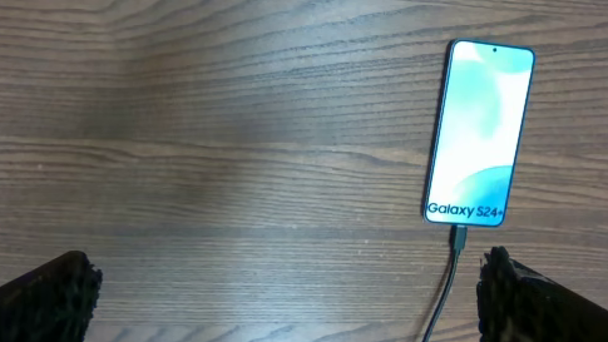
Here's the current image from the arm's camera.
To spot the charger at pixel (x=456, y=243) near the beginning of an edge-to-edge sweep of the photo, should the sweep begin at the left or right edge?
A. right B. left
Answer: A
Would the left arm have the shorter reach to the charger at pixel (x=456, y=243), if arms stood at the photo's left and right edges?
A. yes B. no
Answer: B
